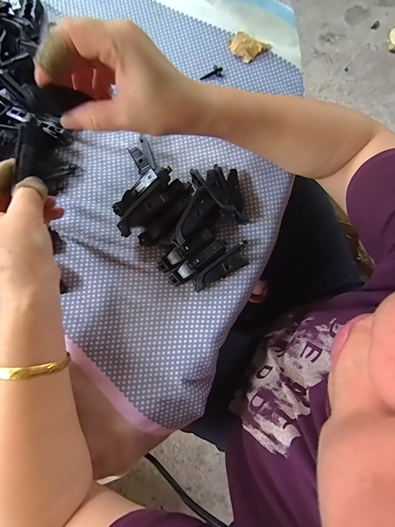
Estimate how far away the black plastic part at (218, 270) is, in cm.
27.6
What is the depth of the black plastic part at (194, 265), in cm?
27.5
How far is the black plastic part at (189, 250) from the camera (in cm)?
27.2
